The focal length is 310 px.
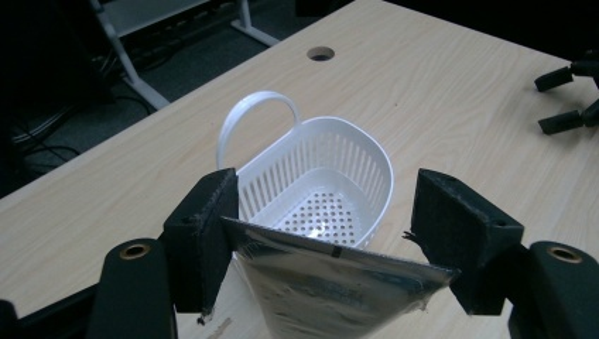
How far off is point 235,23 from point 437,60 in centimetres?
173.6

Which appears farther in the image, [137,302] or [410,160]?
[410,160]

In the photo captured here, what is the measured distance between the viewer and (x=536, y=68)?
1.649ft

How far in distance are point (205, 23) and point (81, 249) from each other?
6.674ft

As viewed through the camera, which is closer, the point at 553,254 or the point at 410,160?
the point at 553,254

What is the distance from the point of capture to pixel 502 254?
0.221 feet

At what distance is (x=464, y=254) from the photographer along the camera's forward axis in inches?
2.99

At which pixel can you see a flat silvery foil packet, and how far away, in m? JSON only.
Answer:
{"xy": [332, 287], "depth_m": 0.078}

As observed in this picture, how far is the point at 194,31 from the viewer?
1958 millimetres

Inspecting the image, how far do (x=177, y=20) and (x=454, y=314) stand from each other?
2251 millimetres

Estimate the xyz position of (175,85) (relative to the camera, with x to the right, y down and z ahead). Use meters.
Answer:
(-0.652, -0.445, 1.611)

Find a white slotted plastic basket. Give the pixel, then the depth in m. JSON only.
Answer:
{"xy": [321, 187], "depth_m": 0.362}

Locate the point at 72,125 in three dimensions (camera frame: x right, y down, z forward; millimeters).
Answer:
(-1088, -215, 1459)

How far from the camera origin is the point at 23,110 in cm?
152.2

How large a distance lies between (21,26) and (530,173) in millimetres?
1518

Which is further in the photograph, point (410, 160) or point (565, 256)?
point (410, 160)

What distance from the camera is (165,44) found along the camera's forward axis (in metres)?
1.85

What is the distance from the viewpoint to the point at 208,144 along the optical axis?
0.42 metres

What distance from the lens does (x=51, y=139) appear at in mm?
1402
